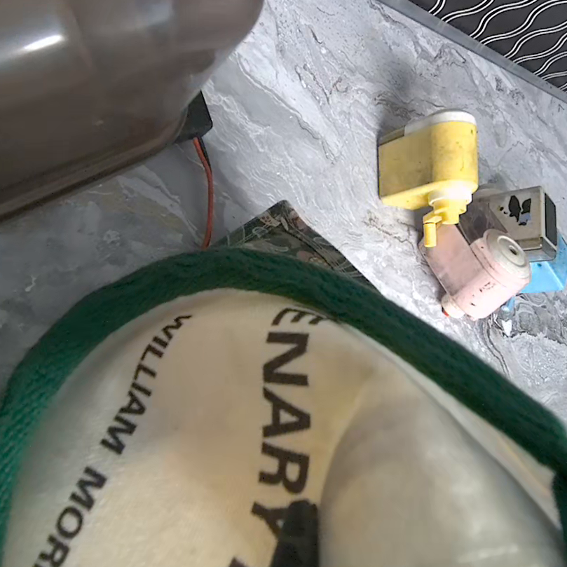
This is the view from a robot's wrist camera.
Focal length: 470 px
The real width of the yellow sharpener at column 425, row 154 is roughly 8.7cm.
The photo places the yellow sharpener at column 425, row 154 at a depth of 39.9cm.
